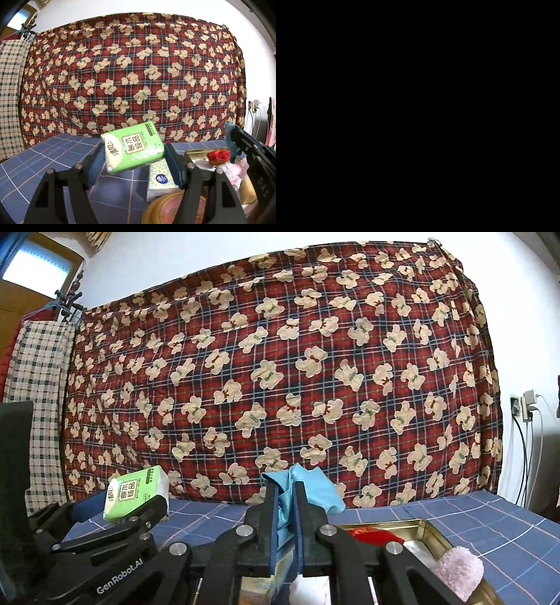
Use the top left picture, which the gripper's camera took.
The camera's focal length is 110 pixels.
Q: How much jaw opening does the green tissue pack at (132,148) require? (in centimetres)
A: About 6.4 centimetres
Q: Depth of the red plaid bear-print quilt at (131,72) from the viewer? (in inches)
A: About 17.5 inches
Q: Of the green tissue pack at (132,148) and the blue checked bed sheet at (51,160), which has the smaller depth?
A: The green tissue pack
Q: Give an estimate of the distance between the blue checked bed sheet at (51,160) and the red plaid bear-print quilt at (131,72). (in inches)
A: About 18.8 inches
